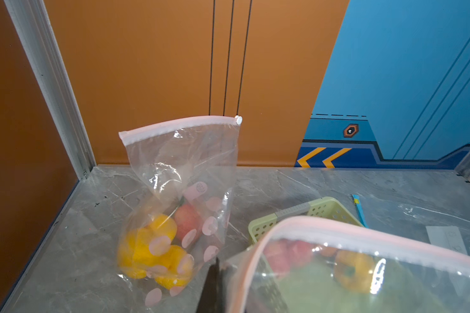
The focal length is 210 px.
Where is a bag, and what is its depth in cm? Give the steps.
Position in the image: (183, 153)
Endpoints: (177, 293), (180, 119)
Size in the image = √((180 − 177)² + (293 − 119)²) = 174 px
Actual size ≈ 25.5 cm
Depth = focal length × actual size / size in the image = 210 × 25.5 / 174 = 30.8 cm
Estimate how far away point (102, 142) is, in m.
0.580
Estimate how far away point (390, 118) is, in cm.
60.6
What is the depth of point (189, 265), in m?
0.297
